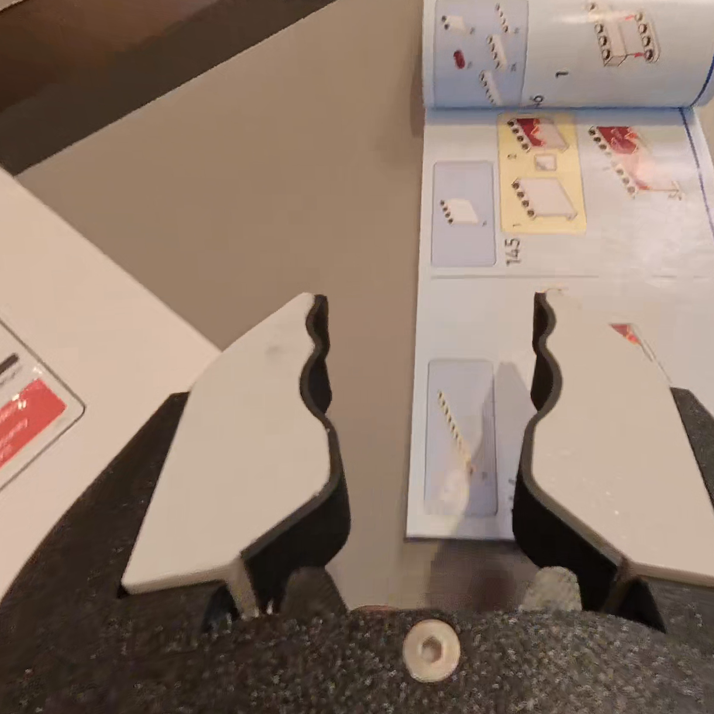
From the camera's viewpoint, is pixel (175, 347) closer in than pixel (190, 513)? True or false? false
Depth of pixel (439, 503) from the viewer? 6.1 inches
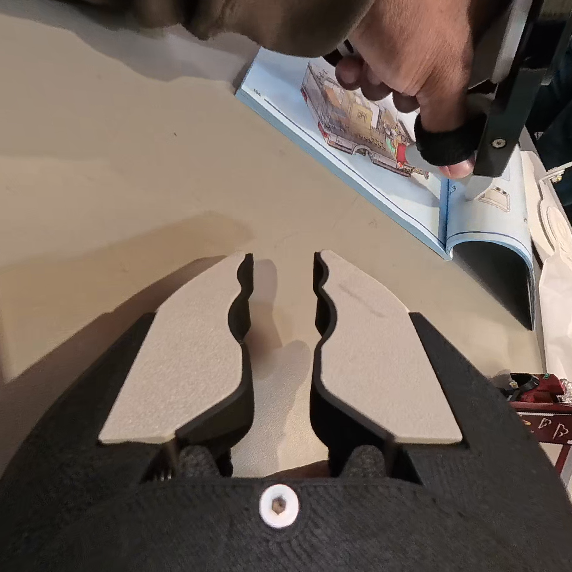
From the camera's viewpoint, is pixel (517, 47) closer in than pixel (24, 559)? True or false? false
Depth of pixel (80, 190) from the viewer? 5.0 inches
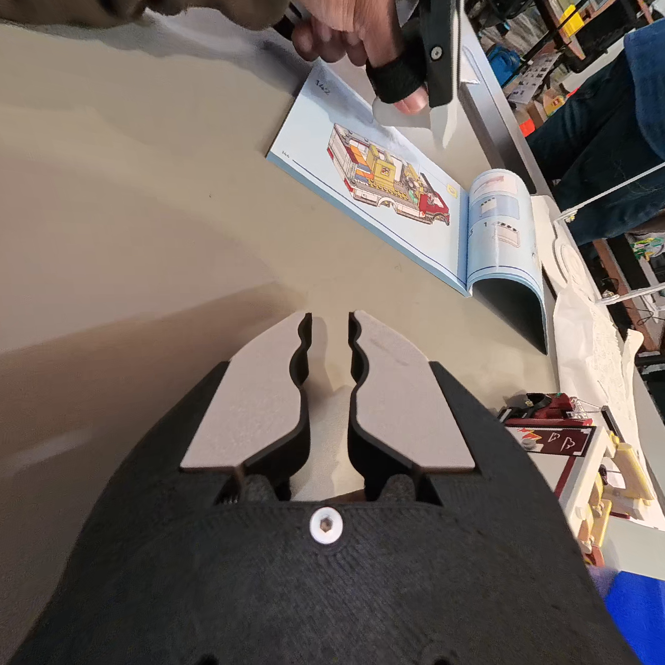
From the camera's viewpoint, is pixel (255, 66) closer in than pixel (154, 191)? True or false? false
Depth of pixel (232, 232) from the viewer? 5.9 inches
